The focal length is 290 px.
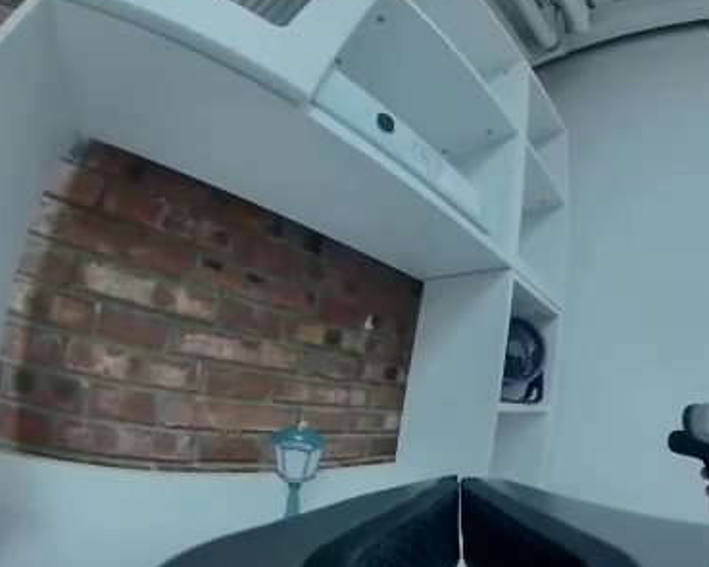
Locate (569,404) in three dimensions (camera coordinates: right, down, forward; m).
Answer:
(0.565, 0.324, 0.588)

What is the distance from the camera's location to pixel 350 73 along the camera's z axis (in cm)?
55.9

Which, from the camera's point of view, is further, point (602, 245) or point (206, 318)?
point (602, 245)

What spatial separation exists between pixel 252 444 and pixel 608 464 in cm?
82.9

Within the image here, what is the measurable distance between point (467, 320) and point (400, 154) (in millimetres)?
327

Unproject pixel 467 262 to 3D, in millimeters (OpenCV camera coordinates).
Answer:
(206, -44, 515)

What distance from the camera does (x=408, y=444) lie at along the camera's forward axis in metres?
0.546

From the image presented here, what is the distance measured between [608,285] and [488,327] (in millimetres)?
500

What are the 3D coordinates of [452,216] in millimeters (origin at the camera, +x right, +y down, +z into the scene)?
(132, -98, 394)

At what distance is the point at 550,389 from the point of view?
0.550m

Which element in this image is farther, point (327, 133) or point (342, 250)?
point (342, 250)

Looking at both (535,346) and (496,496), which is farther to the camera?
(535,346)

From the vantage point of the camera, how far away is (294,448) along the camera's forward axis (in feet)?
1.220

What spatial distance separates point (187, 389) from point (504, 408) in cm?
54.7

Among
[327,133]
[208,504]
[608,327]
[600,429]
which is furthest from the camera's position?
[608,327]

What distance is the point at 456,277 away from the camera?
0.584 metres

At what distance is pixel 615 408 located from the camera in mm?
487

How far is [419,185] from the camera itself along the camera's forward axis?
36.4cm

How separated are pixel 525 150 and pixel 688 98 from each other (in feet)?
2.896

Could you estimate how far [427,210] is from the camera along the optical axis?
0.396 metres

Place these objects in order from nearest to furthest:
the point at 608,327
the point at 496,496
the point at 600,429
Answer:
1. the point at 496,496
2. the point at 600,429
3. the point at 608,327

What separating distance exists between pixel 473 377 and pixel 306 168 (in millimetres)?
421

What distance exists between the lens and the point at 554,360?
0.569m
